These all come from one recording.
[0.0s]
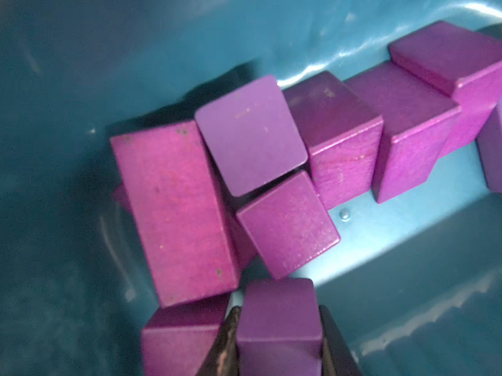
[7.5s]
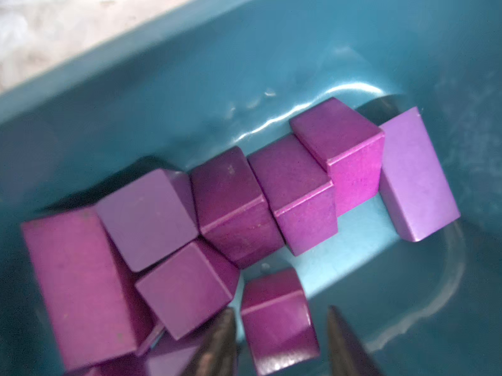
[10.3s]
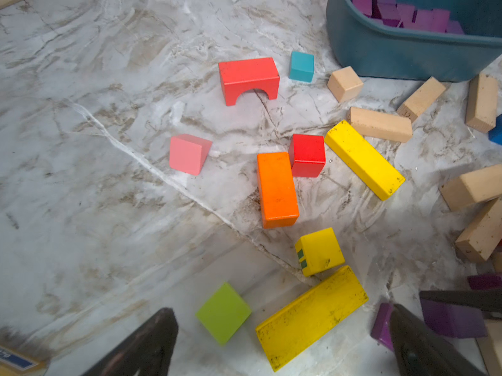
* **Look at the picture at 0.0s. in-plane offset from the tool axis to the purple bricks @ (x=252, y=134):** left 1.0 cm / up 7.3 cm
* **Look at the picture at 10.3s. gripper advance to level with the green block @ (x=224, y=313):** 3.9 cm
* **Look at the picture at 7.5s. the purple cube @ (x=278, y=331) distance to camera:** 8.9 cm
